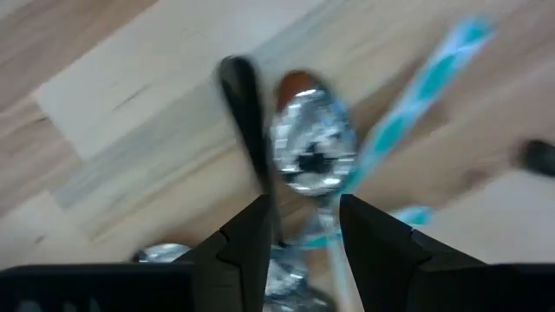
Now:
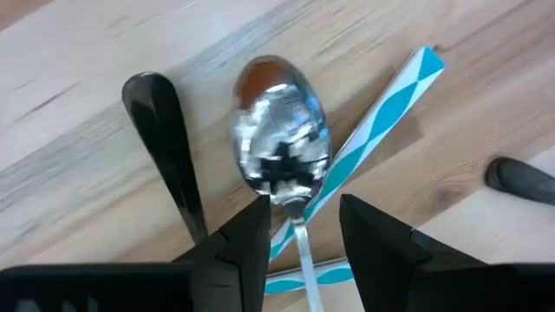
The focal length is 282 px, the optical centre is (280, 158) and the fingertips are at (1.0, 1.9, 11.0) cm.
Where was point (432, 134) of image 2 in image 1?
[462, 117]
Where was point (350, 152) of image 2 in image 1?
[384, 136]
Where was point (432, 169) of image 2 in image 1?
[463, 151]
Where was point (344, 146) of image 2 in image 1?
[377, 129]
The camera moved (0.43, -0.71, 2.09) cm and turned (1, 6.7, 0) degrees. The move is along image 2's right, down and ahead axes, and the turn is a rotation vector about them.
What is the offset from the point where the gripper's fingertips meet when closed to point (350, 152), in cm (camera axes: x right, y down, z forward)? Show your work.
In image 1: (384, 136)
Lens distortion: small, but there's too little parallax to triangulate reliably
Estimated depth ~ 12.4 cm
Right of the camera = (x - centre x) * depth / focal length = (350 - 280) * 12.4 / 282 = 3.1 cm
Down from the camera = (y - centre y) * depth / focal length = (152 - 158) * 12.4 / 282 = -0.3 cm
Offset = (right, down, depth) - fingertips = (3.1, -0.3, 12.4) - (1.0, 1.9, 11.0) = (2.1, -2.2, 1.4) cm
Is that point where the fingertips would close? no
